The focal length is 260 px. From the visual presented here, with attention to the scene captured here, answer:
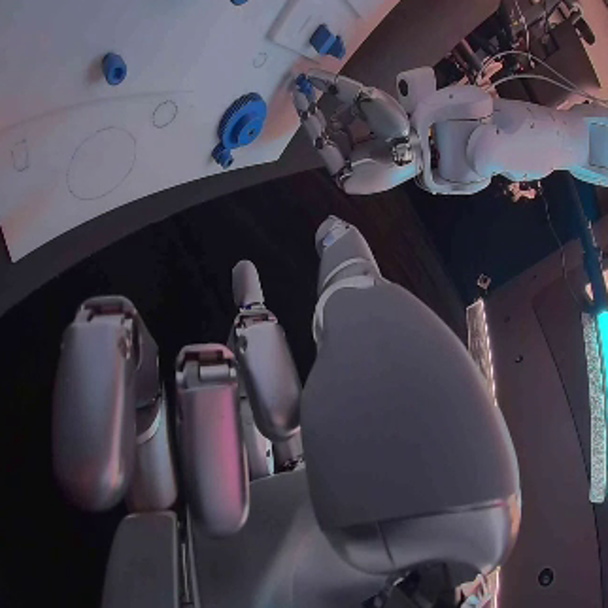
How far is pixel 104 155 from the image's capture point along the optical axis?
162 mm

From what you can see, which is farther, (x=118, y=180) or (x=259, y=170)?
(x=259, y=170)

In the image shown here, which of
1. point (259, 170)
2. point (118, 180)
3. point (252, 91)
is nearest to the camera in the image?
point (118, 180)

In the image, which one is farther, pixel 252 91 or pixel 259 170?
pixel 259 170

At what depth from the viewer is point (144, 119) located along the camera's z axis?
0.170 metres

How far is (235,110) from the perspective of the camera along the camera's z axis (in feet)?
0.774

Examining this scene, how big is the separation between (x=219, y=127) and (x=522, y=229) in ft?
10.951

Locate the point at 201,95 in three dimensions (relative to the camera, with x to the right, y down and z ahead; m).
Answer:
(-0.095, -0.154, 0.196)

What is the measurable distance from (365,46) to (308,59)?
11.7 centimetres

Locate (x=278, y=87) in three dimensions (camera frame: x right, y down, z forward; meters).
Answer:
(-0.032, -0.207, 0.265)

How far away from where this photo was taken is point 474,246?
8.533 ft

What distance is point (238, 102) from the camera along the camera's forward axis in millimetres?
236

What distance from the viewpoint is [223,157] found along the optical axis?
27.8 centimetres

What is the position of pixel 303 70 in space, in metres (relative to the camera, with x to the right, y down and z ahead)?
(-0.004, -0.230, 0.266)

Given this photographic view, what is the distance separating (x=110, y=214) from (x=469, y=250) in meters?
3.296

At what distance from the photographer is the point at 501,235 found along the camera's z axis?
94.57 inches

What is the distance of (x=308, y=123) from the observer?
0.279m

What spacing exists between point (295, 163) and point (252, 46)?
0.346 m

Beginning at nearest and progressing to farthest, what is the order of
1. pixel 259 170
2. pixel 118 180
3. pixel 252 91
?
1. pixel 118 180
2. pixel 252 91
3. pixel 259 170

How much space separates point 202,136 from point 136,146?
7.9 cm

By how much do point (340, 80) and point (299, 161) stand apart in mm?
313

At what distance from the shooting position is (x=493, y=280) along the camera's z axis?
2.680 meters
